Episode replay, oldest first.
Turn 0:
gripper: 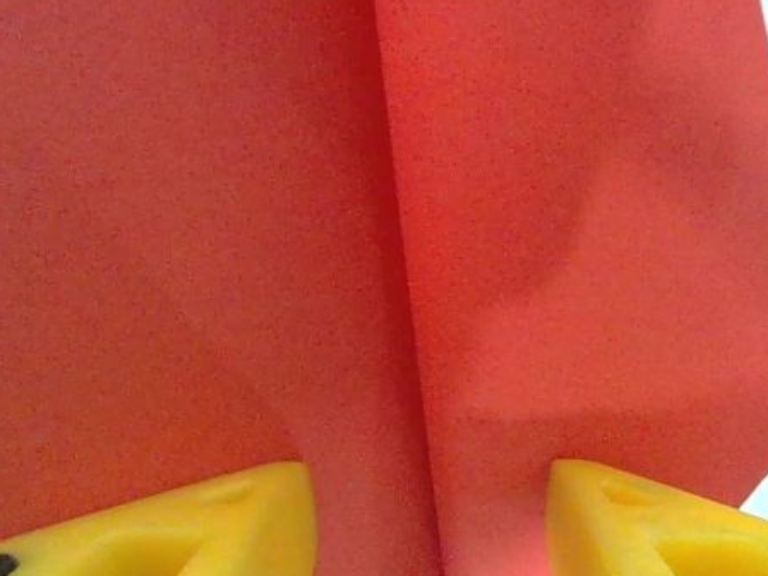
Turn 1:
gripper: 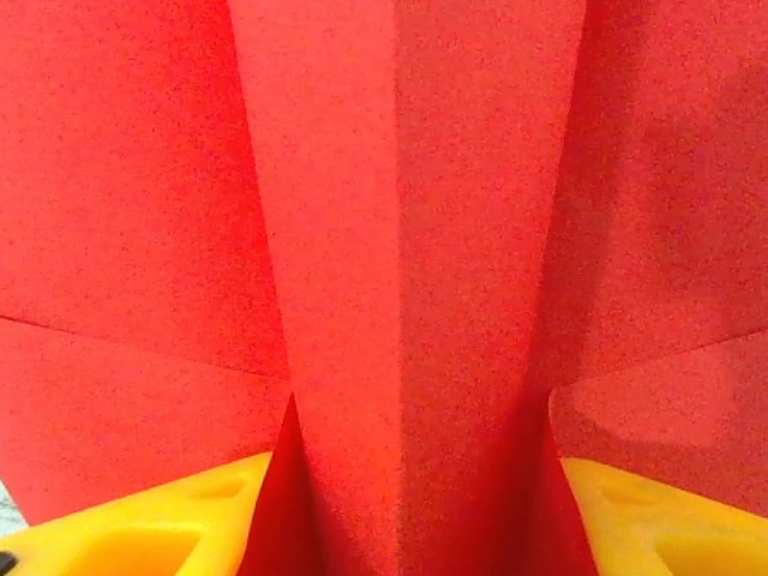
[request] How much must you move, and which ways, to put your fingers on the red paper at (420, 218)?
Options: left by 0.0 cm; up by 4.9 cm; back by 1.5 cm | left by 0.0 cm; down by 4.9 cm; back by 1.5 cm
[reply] left by 0.0 cm; up by 4.9 cm; back by 1.5 cm
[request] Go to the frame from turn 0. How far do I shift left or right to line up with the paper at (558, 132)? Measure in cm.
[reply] Right by 1.6 cm
